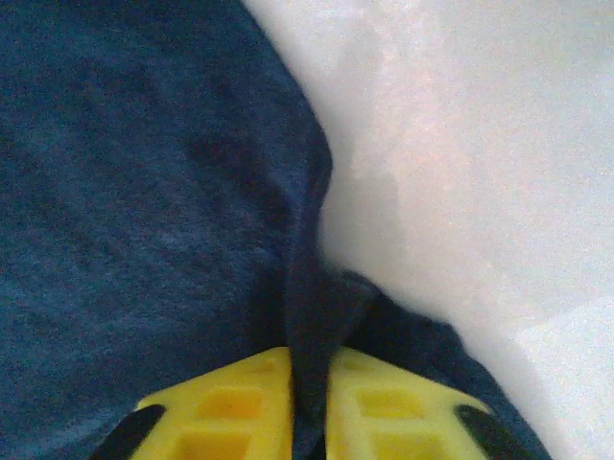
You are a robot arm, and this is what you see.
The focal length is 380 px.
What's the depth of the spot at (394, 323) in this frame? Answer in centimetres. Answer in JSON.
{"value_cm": 8.9}

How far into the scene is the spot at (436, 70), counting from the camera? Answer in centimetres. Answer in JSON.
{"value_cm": 6.8}

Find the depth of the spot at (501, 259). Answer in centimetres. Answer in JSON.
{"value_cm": 8.3}

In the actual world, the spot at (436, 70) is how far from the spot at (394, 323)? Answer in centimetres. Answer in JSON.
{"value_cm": 5.6}

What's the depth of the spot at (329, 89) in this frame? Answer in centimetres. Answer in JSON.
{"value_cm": 6.9}

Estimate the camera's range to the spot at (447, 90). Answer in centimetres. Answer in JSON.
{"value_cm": 7.0}

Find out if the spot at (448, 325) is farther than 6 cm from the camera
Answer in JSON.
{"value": true}

